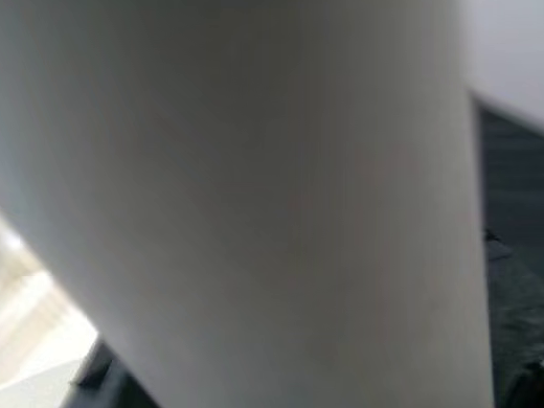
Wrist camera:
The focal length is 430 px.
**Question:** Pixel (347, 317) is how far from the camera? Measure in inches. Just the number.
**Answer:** 1.9

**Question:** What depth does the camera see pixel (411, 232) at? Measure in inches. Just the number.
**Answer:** 1.8

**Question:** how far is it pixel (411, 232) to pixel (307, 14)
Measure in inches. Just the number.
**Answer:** 1.0

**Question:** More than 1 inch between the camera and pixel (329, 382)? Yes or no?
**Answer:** Yes

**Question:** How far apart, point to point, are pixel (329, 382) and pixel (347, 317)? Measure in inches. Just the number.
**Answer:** 0.5

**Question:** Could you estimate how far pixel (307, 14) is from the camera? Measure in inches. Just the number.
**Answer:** 1.3

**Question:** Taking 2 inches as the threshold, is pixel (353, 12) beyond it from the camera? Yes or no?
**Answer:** No

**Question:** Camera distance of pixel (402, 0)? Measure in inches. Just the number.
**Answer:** 1.5

